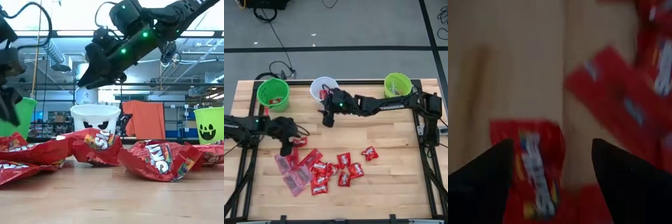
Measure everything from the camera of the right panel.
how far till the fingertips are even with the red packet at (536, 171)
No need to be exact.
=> 0.02 m
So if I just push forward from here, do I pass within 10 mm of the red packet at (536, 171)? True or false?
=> false
